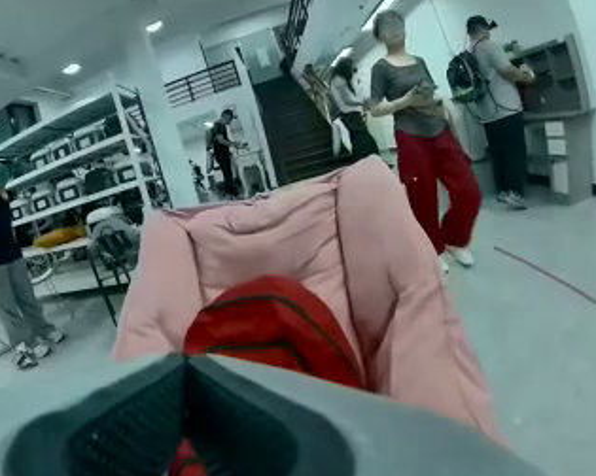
In camera coordinates, the spot at (x=139, y=53) has a depth of 2.2 m.
The camera depth at the spot at (x=86, y=157) is 2.1 m.
Between the spot at (x=120, y=99) and the spot at (x=432, y=371), the object deeper in the scene is the spot at (x=120, y=99).
The straight-line distance between the spot at (x=120, y=99) and the spot at (x=296, y=318) is 2.4 m.
From where the picture was taken, the spot at (x=35, y=303) is about 1.5 m away.
The estimated depth of the spot at (x=296, y=318) from the camera is 0.5 m.
From the viewpoint of this photo, the spot at (x=392, y=388) is 0.4 m away.
The real-world distance between the spot at (x=35, y=303) and the spot at (x=139, y=53) is approximately 2.5 m.
